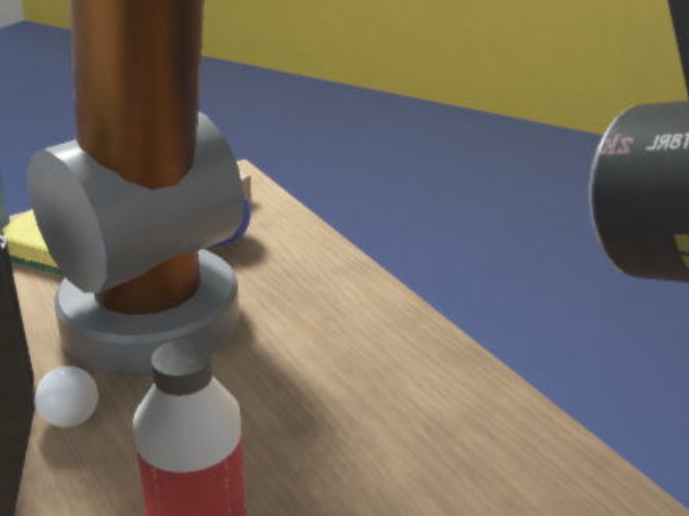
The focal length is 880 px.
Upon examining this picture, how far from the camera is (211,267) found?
2.301 feet

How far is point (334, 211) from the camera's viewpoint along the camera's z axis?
257.3 centimetres

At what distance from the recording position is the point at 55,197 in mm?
602

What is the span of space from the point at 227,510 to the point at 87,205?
0.713 ft

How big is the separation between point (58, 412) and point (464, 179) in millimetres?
2293

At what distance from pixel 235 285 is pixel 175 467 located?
0.247 meters

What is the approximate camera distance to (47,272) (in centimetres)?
75.7

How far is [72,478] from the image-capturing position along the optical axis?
1.814 ft

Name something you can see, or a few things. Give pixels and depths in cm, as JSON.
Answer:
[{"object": "bottle", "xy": [191, 462], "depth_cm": 45.1}, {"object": "ball", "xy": [66, 396], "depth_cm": 57.0}]

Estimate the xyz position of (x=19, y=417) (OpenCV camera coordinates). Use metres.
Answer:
(-0.167, 0.082, 0.456)

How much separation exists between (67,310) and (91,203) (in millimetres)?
118

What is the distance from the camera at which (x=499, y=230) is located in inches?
97.97

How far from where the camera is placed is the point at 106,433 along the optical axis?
1.928 ft

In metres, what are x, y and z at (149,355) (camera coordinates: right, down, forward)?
(-0.138, 0.069, 0.628)

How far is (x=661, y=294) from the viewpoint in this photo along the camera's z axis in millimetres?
2219
